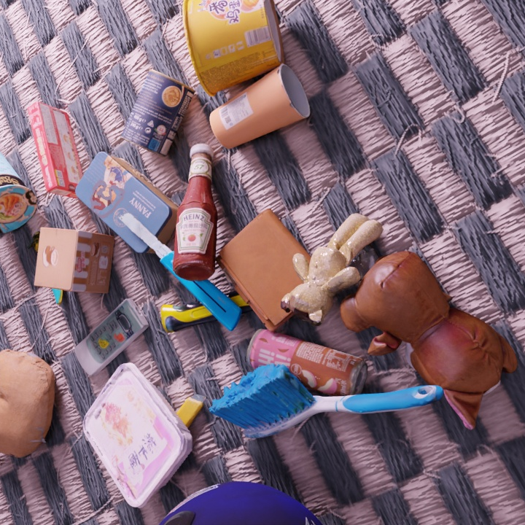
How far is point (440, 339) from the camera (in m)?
0.706
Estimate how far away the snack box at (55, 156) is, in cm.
109.2
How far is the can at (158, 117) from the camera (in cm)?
100.0
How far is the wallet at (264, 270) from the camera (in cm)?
88.3
